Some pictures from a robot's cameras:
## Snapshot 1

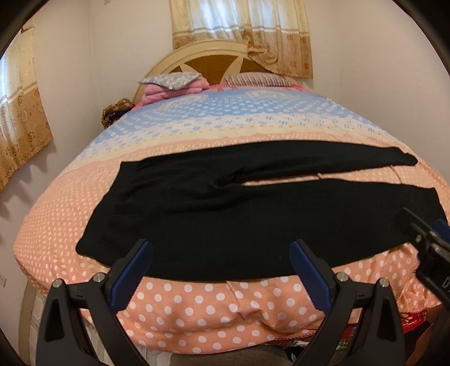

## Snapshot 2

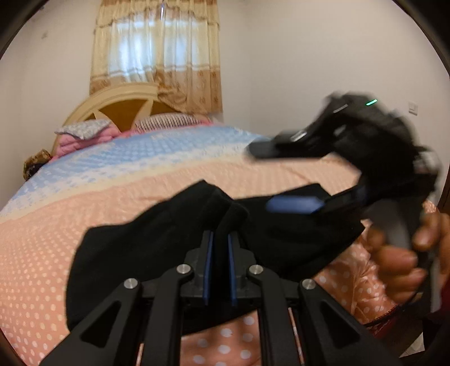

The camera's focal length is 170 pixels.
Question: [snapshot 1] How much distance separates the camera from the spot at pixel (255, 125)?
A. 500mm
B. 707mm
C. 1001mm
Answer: A. 500mm

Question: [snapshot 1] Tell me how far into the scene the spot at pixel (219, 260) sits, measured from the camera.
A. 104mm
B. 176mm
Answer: B. 176mm

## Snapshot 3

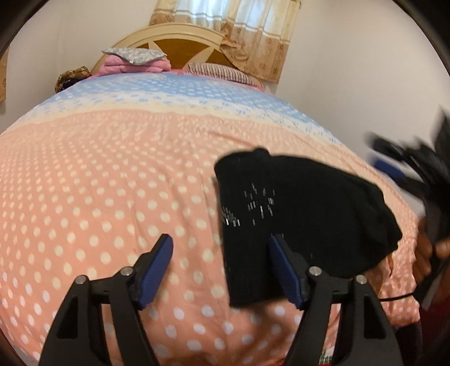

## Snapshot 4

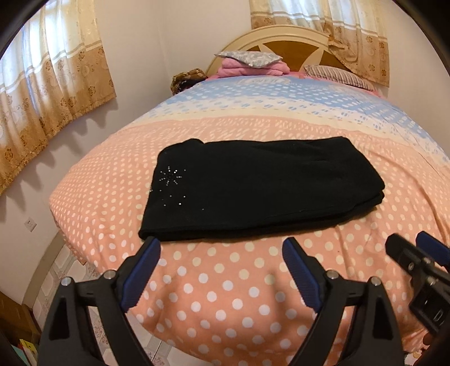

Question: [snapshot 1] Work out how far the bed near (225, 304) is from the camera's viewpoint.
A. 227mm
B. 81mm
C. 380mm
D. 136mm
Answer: D. 136mm

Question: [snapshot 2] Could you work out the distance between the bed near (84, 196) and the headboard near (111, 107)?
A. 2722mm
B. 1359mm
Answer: B. 1359mm

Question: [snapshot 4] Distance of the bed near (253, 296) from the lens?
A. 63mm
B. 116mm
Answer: B. 116mm

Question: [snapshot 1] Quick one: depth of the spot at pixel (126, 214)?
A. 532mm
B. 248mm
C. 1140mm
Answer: B. 248mm

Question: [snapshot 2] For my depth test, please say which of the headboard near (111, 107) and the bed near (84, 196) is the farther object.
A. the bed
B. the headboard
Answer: B. the headboard

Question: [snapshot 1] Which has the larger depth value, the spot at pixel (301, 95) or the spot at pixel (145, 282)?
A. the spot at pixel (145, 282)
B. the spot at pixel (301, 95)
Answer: B. the spot at pixel (301, 95)

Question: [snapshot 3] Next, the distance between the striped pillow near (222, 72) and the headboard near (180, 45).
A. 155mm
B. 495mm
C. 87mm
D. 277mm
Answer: B. 495mm

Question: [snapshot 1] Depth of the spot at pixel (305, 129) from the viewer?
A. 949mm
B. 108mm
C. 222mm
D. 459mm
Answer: D. 459mm

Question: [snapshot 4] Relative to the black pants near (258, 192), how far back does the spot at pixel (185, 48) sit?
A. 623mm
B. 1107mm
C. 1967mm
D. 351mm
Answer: B. 1107mm

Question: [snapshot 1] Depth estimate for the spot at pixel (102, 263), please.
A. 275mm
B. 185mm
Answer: B. 185mm

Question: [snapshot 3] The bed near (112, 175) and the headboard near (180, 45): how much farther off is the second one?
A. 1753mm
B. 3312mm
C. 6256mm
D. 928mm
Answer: D. 928mm

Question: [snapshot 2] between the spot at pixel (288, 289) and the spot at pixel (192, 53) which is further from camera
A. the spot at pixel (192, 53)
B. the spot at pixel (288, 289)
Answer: A. the spot at pixel (192, 53)

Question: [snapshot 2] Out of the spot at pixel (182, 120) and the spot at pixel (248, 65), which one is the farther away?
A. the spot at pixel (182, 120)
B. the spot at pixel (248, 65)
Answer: B. the spot at pixel (248, 65)

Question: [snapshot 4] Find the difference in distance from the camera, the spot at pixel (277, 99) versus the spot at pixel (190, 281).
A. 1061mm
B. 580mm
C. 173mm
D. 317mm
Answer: D. 317mm

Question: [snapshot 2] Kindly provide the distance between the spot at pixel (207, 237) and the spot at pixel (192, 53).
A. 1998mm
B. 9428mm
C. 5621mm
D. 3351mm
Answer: A. 1998mm

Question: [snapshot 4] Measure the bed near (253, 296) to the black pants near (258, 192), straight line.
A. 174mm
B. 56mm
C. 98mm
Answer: C. 98mm

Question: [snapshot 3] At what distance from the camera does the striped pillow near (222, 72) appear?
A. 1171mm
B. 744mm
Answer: A. 1171mm

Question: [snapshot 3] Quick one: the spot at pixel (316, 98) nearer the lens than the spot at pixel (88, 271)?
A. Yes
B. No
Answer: B. No

